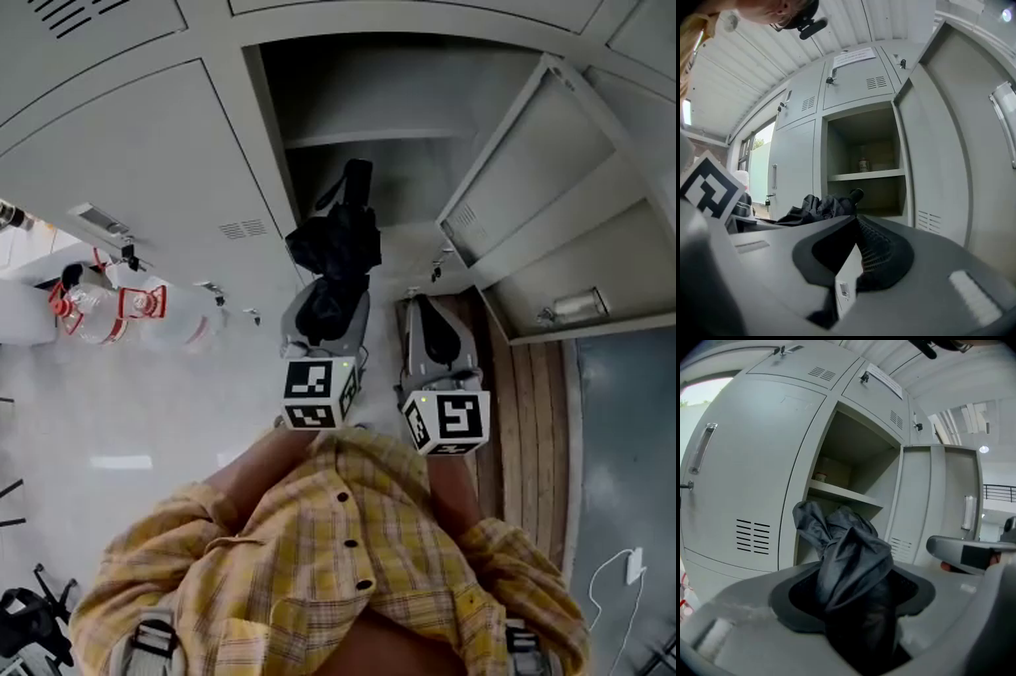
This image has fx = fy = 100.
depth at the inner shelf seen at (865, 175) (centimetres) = 31.1
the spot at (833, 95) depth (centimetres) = 32.3
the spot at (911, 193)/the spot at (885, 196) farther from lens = spot at (885, 196)
